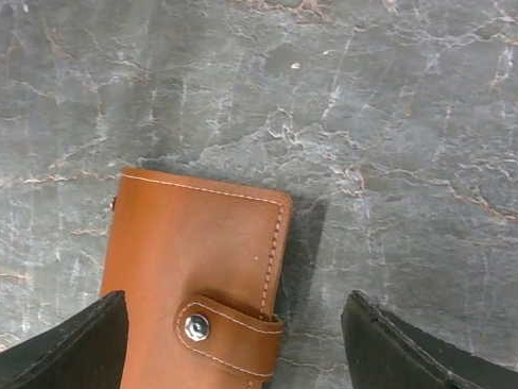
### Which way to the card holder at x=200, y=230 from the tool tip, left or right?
Left

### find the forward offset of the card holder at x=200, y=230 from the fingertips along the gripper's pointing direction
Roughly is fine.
Around 1 inch

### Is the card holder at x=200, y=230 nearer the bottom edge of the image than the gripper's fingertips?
No

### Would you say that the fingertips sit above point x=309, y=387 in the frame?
Yes

